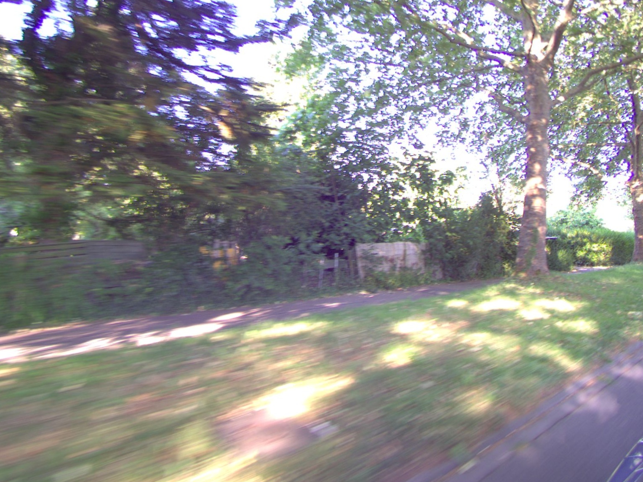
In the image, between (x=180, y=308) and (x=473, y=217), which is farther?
(x=473, y=217)

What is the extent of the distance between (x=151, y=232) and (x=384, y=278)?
8.14m

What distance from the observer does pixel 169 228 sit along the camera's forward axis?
36.8 feet

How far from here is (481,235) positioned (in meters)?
19.5

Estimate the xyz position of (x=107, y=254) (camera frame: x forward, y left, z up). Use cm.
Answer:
(1021, 525, -31)

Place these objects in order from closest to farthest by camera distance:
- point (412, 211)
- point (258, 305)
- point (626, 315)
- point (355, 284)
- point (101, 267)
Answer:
point (626, 315), point (101, 267), point (258, 305), point (355, 284), point (412, 211)

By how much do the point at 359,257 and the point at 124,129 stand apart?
33.3ft

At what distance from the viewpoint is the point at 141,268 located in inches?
386

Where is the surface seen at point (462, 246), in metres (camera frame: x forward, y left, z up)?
(19.07, -6.39, -0.22)

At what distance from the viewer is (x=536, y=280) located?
11.6m

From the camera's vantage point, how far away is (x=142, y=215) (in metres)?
11.3

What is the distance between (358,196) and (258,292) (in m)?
9.10

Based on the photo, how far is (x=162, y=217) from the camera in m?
11.3

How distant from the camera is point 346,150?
1974cm

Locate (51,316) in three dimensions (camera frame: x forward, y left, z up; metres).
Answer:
(8.66, 5.61, -1.51)

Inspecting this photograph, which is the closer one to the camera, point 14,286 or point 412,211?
point 14,286

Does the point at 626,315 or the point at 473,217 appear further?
the point at 473,217

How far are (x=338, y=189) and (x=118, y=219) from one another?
10075 mm

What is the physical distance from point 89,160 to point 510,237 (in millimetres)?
20886

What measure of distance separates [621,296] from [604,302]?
0.98 metres

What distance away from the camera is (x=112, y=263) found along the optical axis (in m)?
9.30

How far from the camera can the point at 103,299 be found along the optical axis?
9513 millimetres

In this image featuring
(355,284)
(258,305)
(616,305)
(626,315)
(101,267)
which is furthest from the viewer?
(355,284)
